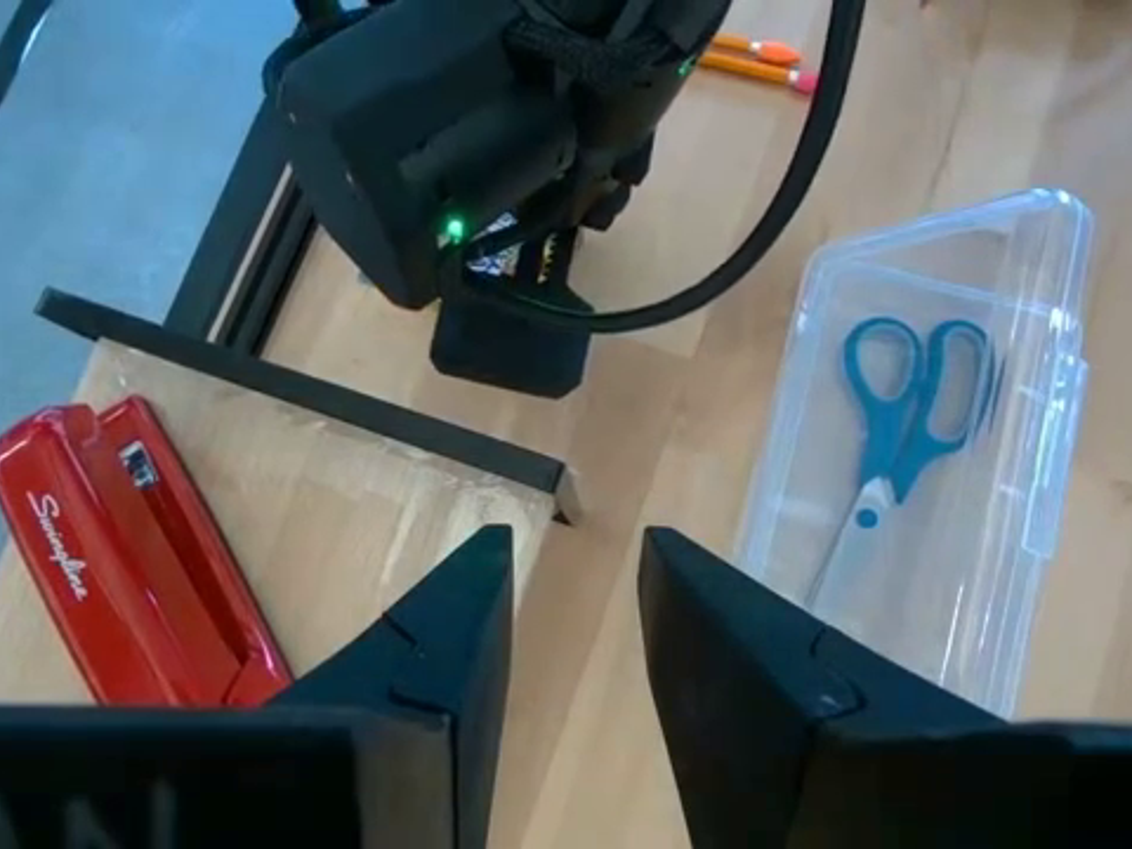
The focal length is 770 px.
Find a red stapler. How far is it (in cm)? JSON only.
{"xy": [159, 621], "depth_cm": 22.6}
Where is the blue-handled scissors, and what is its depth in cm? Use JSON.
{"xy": [904, 446], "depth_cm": 39.9}
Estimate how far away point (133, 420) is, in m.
0.286
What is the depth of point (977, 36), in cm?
44.4
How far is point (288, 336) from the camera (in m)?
0.456
